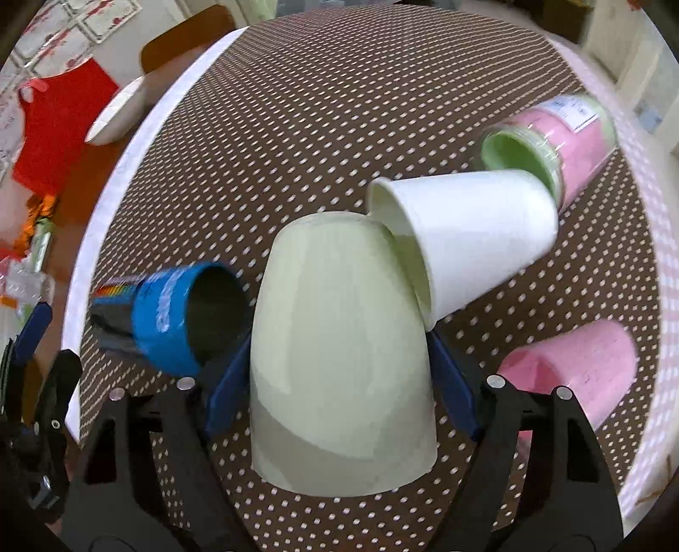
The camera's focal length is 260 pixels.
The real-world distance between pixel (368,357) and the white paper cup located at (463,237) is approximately 0.050 m.
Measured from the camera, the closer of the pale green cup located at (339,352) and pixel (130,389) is the pale green cup located at (339,352).
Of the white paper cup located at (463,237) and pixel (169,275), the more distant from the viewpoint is pixel (169,275).
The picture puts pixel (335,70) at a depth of 0.227 m.
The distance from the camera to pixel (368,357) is 0.073 m.
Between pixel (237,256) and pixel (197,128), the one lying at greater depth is pixel (197,128).
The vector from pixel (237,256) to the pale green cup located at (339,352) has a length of 0.125 m.
